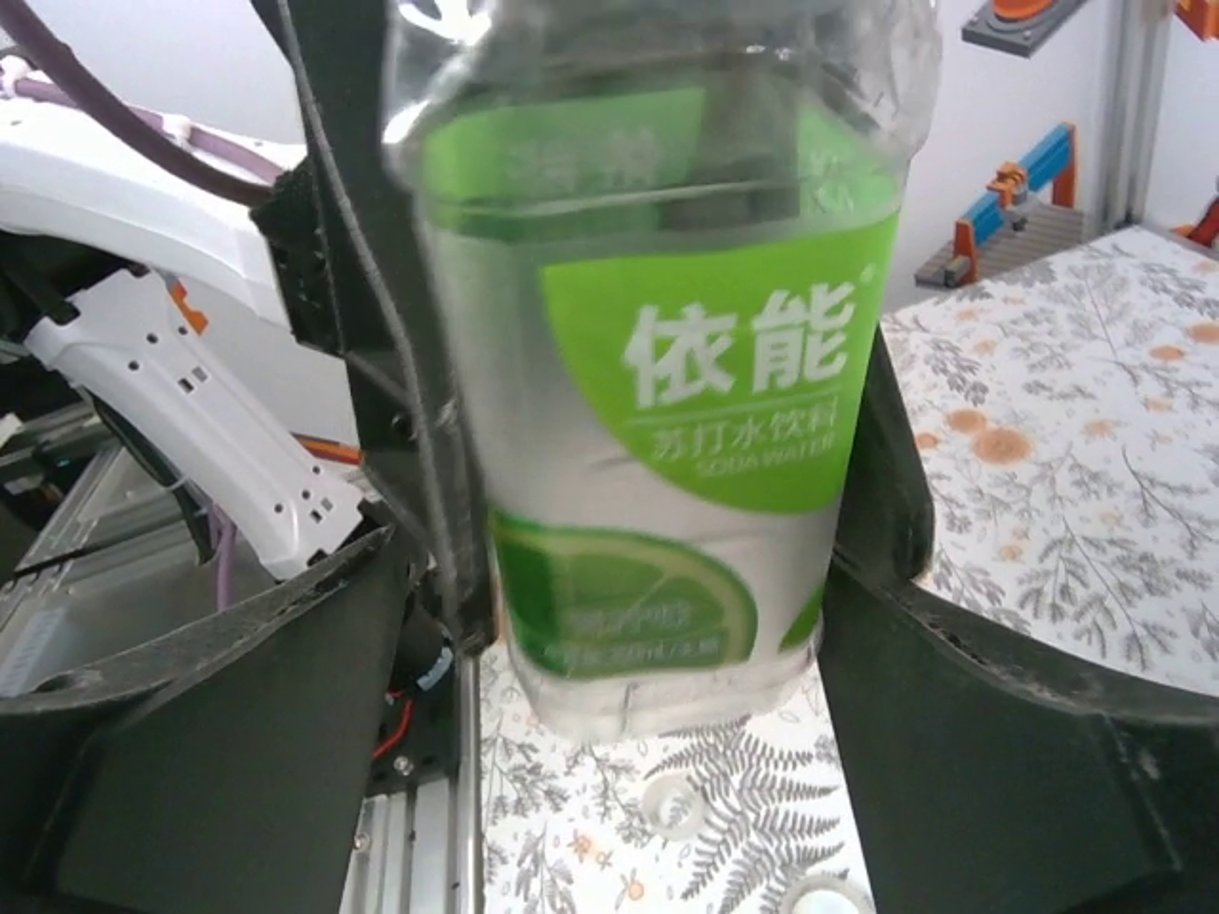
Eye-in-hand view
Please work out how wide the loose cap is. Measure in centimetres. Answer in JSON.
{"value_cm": 3.4}
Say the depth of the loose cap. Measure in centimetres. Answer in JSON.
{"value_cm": 43.2}
